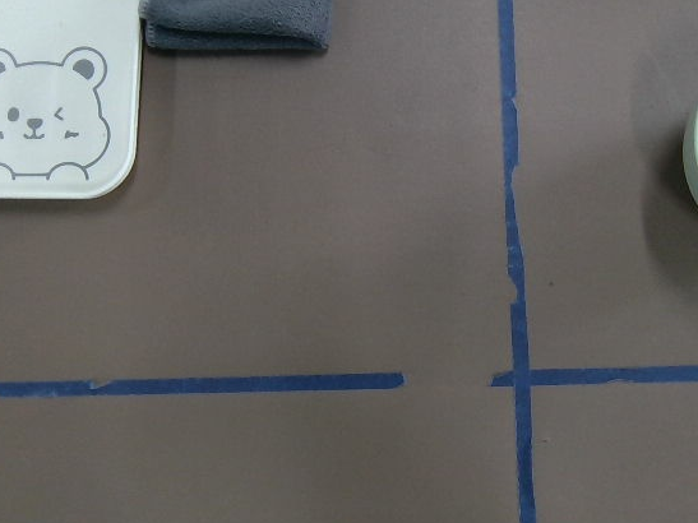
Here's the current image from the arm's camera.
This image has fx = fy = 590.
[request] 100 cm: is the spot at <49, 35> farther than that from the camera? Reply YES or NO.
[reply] NO
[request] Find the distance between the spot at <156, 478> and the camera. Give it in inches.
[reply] Roughly 14.9 in from the viewpoint.
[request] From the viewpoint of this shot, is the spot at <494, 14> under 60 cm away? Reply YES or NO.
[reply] YES
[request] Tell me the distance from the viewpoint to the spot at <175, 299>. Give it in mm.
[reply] Somewhere near 383 mm.
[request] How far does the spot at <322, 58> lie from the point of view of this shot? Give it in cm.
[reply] It's roughly 38.5 cm from the lens.
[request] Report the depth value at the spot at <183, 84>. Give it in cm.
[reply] Estimated at 39.2 cm.
